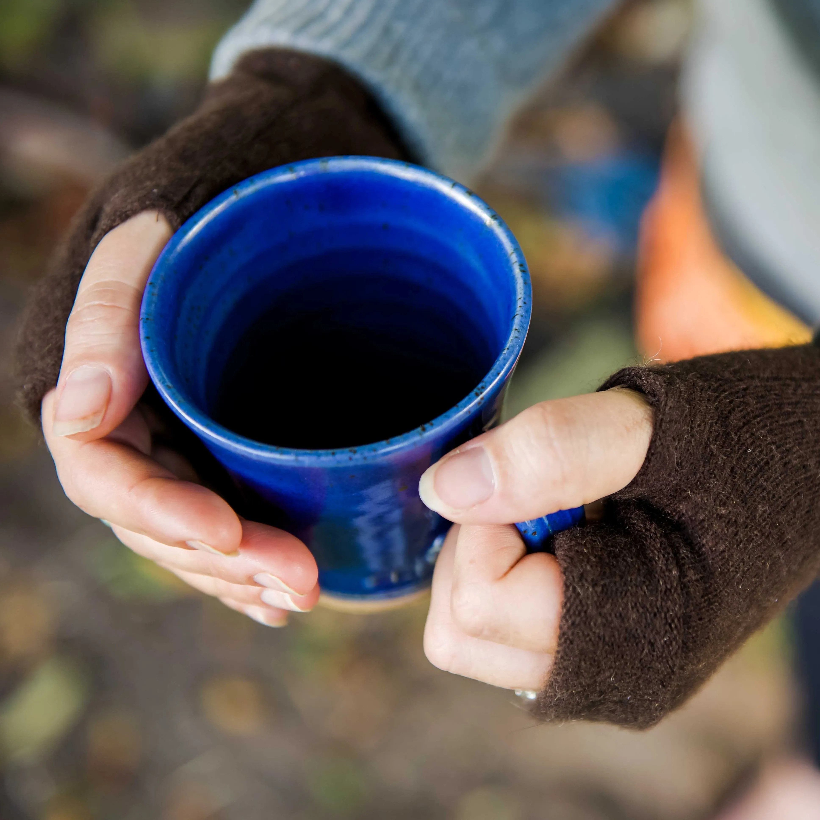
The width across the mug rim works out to 3.2 inches.
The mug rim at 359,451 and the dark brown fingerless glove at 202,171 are 3.9 inches apart.
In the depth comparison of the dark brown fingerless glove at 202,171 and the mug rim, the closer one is the mug rim.
